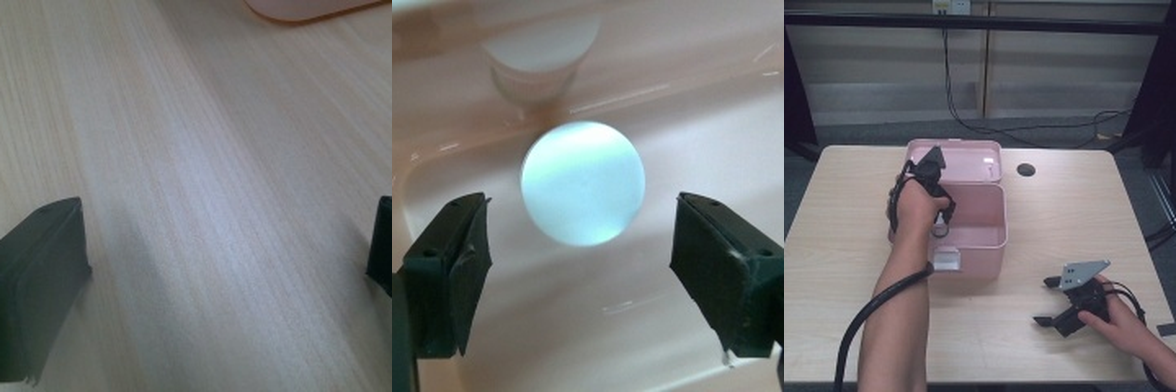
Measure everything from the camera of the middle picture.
Question: Give me the depth of the white disc seen at <582, 182>.
[A] 11.1 centimetres [B] 2.4 centimetres [C] 24.0 centimetres [D] 5.1 centimetres
Answer: [A] 11.1 centimetres

Question: Width across the white disc seen at <582, 182>, please.
[A] 3.9 centimetres [B] 2.6 centimetres
Answer: [A] 3.9 centimetres

